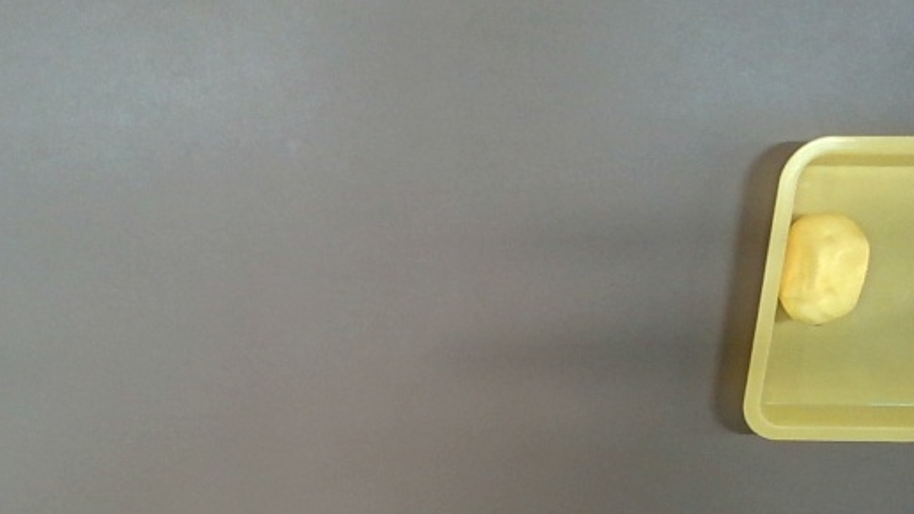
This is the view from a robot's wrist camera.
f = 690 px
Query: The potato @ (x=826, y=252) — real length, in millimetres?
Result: 88
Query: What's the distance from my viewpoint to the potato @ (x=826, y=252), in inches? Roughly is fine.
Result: 21
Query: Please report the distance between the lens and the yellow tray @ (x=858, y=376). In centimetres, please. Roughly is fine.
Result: 60
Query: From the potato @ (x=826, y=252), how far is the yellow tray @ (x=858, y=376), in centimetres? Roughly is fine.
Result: 14
